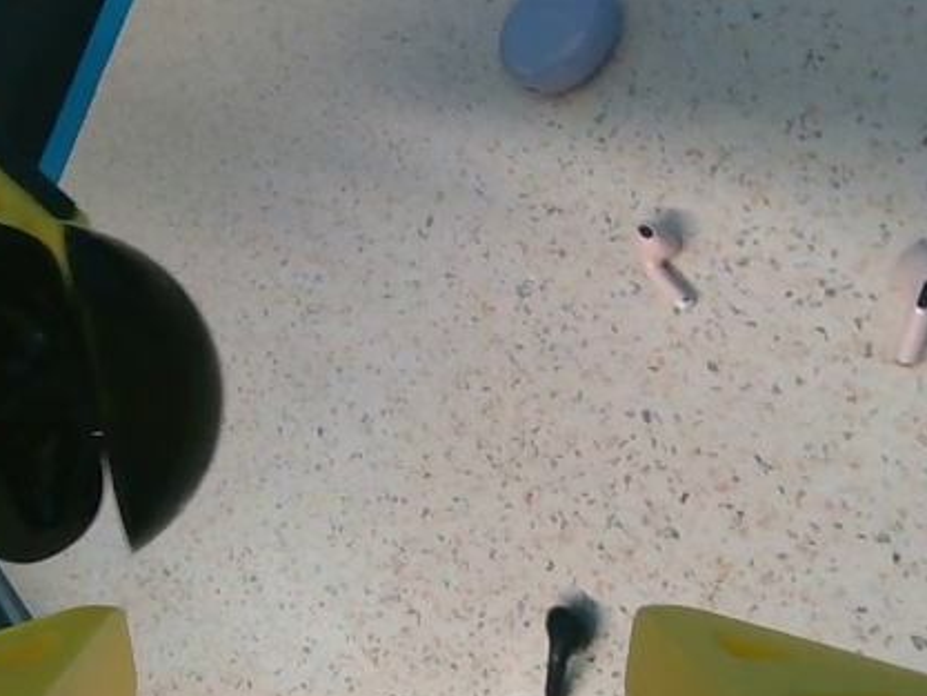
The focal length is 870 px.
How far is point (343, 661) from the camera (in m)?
0.35
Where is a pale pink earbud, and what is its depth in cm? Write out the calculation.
Location: (656, 243)
Edge pixels: (651, 223), (677, 310)
Apparent span = √((677 - 651)² + (310 - 223)²) = 91 px
True span ≈ 3.1 cm
Distance from the camera = focal length · true span / apparent span = 870 · 3.1 / 91 = 29.6 cm
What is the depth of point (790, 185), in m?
0.27
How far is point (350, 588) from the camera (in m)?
0.35
